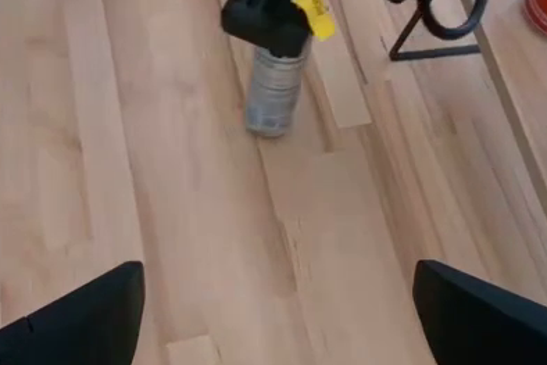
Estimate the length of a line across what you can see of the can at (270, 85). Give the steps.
Real size ≈ 4.5 cm
Endpoints: (250, 82), (299, 90)
Apparent size = √((299 - 250)² + (90 - 82)²) = 50 px
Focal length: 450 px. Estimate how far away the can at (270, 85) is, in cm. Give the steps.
Depth = focal length × real size / apparent size = 450 × 4.5 / 50 = 40.5 cm
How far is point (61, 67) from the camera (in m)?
0.50
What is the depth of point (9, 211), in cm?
44.4
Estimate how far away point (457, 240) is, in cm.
47.2
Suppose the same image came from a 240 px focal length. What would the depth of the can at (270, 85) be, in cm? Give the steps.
Depth = focal length × real size / apparent size = 240 × 4.5 / 50 = 21.6 cm
